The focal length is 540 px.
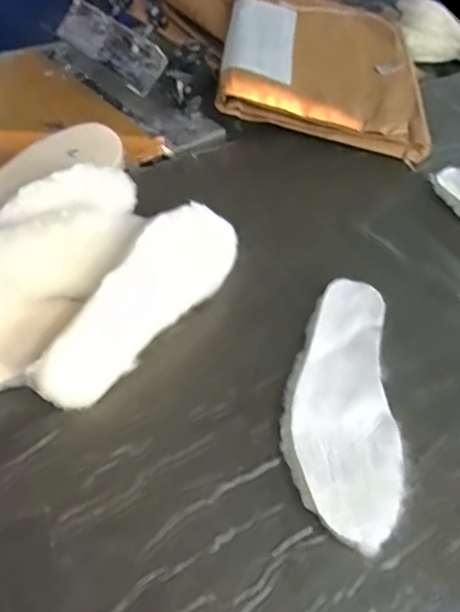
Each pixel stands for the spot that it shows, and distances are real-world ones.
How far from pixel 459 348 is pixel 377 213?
0.655 ft

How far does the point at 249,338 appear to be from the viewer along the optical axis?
52.5 centimetres

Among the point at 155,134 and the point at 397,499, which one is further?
the point at 155,134

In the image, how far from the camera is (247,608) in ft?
1.22

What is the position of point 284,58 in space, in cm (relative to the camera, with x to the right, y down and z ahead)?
(7.8, -35.5, 77.4)

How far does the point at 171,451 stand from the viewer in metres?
0.45

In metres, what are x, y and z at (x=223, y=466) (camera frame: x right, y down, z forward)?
(-0.006, 0.129, 0.441)

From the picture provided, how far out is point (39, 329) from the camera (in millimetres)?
469

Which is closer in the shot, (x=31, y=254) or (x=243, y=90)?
(x=31, y=254)

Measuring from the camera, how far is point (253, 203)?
64.4cm

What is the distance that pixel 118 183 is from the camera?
1.761ft

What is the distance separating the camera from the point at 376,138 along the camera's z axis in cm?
70.6

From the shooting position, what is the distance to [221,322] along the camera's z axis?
0.53 metres

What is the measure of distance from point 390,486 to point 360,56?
25.23 inches

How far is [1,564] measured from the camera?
14.87 inches

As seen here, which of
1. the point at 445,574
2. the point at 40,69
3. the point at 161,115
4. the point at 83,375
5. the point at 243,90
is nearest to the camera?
the point at 445,574

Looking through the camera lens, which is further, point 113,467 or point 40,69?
point 40,69

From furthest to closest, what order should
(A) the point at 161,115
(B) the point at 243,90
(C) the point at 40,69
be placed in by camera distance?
1. (C) the point at 40,69
2. (A) the point at 161,115
3. (B) the point at 243,90

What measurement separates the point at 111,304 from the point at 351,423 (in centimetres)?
22.6

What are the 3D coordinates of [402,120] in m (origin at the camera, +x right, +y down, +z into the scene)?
(0.231, -0.248, 0.721)

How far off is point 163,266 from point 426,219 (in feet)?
1.11

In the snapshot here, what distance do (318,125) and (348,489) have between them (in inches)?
18.00

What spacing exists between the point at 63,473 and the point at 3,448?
0.05 m
